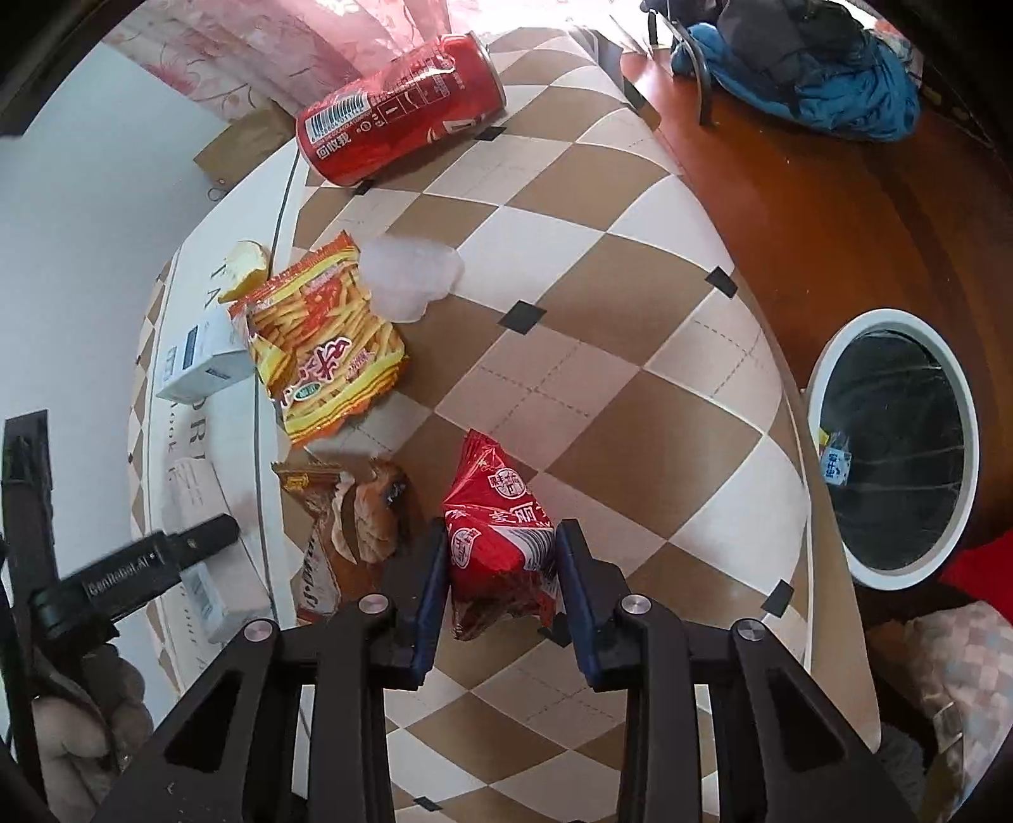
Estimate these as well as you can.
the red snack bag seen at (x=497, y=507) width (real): 3.1 centimetres
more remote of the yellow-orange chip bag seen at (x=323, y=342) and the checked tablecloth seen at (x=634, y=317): The yellow-orange chip bag
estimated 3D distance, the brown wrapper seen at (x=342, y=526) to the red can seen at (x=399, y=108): 19.1 centimetres
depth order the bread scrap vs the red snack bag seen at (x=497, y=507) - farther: The bread scrap
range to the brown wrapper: 13.6 centimetres
